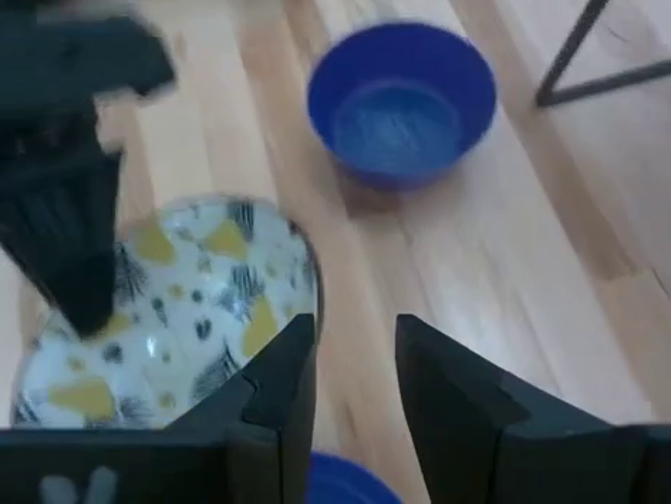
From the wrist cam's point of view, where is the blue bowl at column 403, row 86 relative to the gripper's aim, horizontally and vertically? 5.4 centimetres to the right / 4.9 centimetres up
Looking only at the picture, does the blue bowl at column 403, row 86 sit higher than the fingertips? Yes
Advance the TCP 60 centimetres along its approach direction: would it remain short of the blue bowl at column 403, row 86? No
